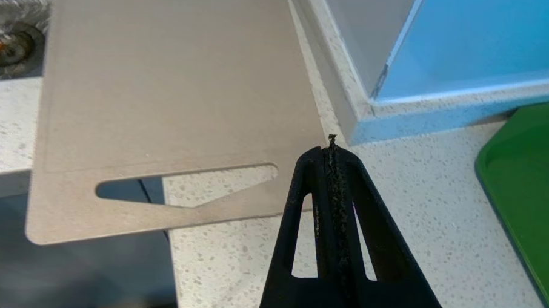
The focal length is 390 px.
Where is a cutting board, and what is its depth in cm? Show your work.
Position in the image: (177, 97)
Edges: (40, 99), (313, 99)
Apparent size = 313 - 40 = 273 px
Real size ≈ 23.5 cm
Depth = focal length · real size / apparent size = 390 · 23.5 / 273 = 33.6 cm
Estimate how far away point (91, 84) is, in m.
0.339
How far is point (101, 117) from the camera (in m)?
0.324
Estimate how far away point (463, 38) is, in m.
0.268
